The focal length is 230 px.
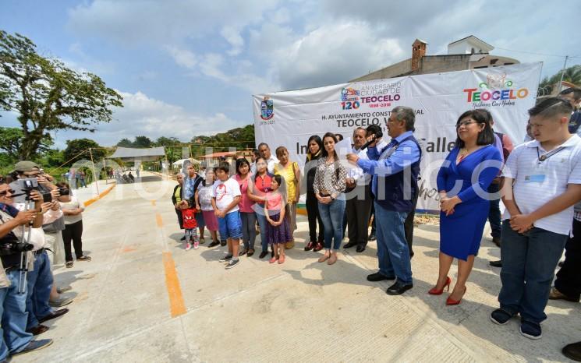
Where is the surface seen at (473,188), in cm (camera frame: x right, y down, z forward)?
(149, 6, 188)

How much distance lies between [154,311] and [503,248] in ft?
11.1

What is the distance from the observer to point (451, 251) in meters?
2.15

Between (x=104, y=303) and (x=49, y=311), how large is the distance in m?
0.44

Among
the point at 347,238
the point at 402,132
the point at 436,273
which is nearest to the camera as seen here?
the point at 402,132

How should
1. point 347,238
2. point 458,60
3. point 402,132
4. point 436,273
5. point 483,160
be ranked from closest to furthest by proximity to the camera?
point 483,160
point 402,132
point 436,273
point 347,238
point 458,60

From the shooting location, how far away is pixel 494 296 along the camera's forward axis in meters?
2.35

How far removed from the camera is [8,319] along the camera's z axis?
1890 mm

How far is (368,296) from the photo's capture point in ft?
7.92

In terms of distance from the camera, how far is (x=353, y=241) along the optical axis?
12.2ft

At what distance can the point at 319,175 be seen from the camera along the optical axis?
3.06m

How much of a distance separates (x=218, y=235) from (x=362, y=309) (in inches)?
133

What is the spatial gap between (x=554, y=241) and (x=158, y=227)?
22.4 ft

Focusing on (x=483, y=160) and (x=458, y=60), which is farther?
(x=458, y=60)

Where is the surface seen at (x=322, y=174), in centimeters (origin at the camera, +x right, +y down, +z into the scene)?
(42, -9, 303)

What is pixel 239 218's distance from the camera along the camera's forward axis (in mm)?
3441

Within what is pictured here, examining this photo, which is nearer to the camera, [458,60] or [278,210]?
[278,210]

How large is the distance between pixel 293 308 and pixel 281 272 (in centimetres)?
79

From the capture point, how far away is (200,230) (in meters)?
4.54

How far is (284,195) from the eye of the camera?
3.44 m

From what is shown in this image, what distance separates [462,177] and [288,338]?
2016 mm

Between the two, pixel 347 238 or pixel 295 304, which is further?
pixel 347 238

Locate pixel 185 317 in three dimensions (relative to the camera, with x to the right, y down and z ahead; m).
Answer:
(-1.03, 1.34, 2.27)
